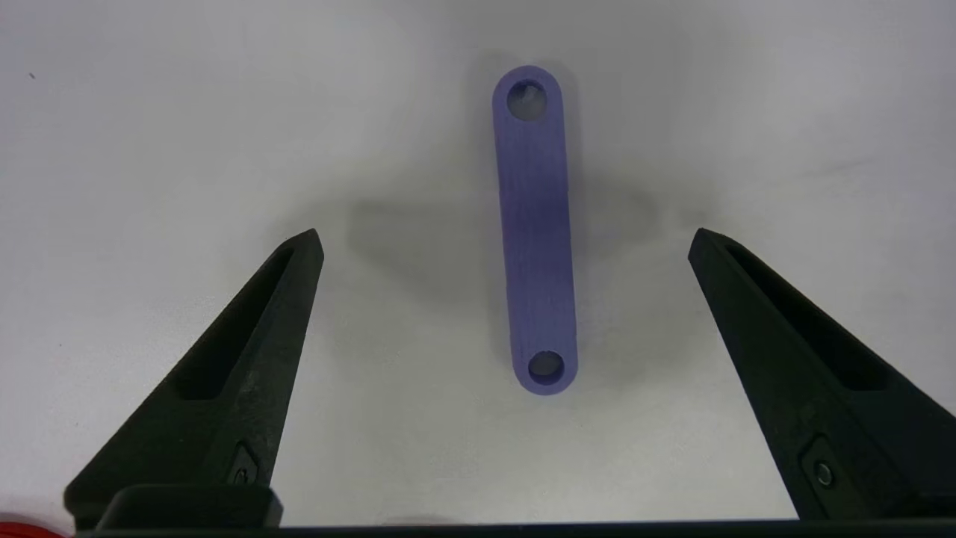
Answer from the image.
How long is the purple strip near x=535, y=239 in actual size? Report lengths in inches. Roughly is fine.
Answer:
It measures roughly 3 in.
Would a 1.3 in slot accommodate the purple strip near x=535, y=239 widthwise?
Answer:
yes
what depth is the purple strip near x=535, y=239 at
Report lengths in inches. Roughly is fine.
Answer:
The depth is 5 in.
